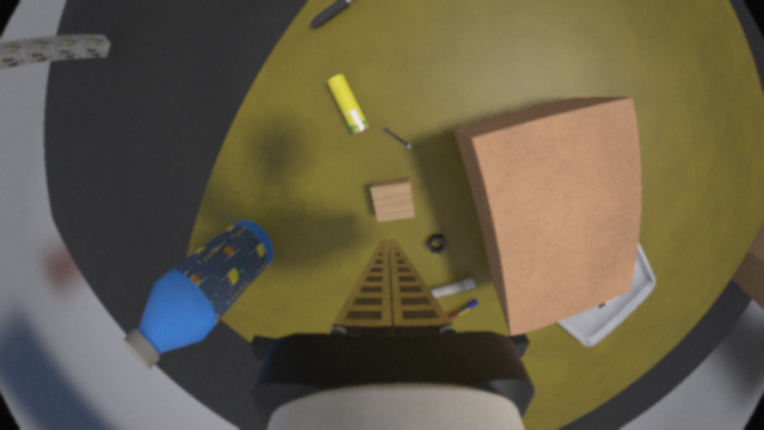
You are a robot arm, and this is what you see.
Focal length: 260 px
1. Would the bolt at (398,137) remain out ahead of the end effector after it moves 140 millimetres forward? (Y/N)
N
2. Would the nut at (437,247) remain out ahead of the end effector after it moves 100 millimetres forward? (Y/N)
N
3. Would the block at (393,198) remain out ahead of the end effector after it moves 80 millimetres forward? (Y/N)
N
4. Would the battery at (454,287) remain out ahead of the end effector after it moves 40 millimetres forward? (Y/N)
Y
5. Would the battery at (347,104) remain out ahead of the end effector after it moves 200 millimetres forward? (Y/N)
N
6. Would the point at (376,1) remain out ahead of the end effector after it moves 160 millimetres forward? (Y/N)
N
